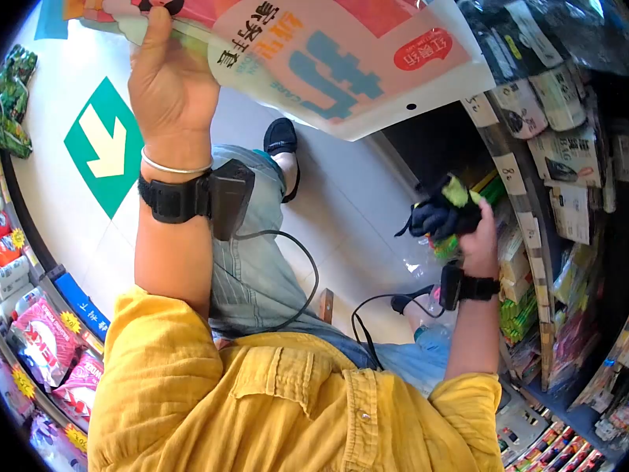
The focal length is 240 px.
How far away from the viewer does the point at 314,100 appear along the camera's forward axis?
6.78 inches

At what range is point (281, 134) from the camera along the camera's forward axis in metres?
0.572

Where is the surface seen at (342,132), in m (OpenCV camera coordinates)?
(0.027, -0.105, 0.226)

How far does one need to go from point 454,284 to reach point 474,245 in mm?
74

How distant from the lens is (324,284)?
74.2 centimetres

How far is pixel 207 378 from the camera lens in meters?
0.166

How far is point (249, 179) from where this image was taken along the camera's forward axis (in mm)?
179

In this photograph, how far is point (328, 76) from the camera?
14.7 centimetres

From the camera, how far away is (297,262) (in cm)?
69.2

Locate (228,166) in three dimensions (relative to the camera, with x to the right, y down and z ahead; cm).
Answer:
(-6.9, -5.4, 17.6)

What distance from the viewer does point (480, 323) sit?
0.280m

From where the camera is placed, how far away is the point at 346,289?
0.763m

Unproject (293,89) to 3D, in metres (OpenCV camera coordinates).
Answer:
(-0.018, -0.112, 0.161)
